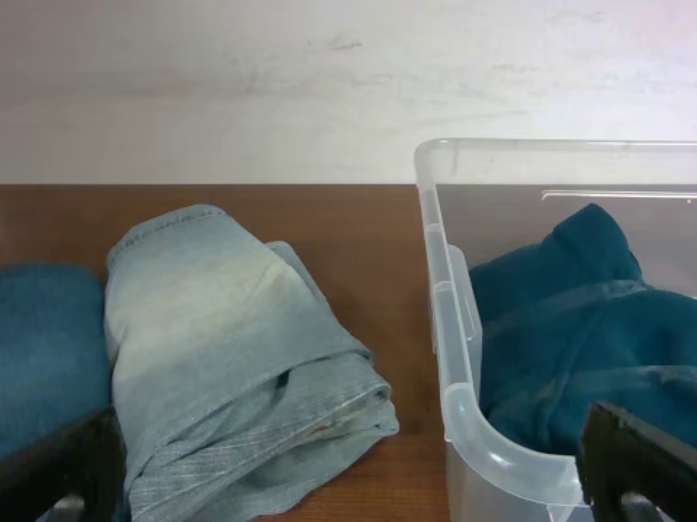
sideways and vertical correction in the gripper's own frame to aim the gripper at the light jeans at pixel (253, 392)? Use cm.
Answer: Left by 5.6 cm, then down by 10.7 cm
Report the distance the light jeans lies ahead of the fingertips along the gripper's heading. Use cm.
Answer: Approx. 13.1 cm
